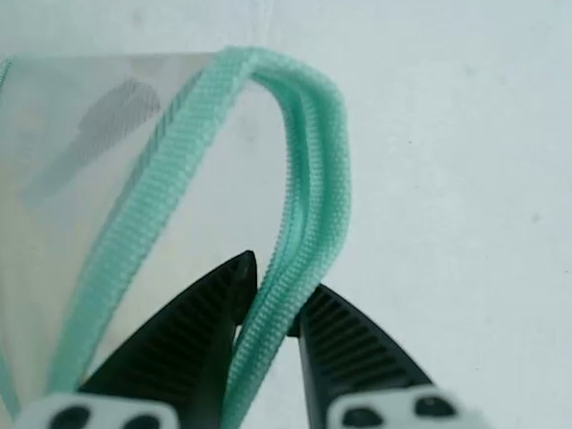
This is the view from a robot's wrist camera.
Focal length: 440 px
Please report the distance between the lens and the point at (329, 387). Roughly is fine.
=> 7 centimeters.
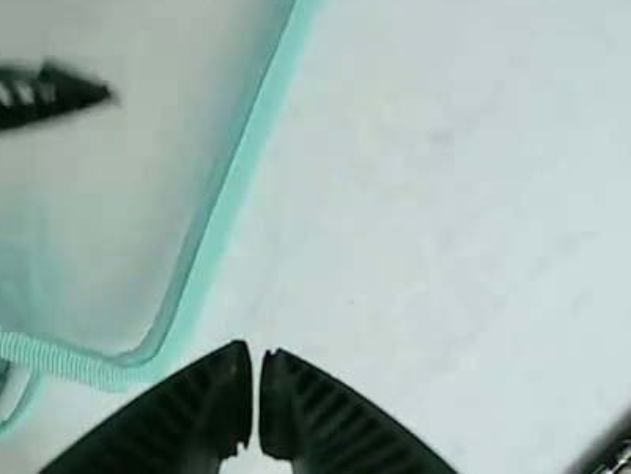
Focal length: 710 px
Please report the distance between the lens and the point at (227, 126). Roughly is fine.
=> 29 centimeters.
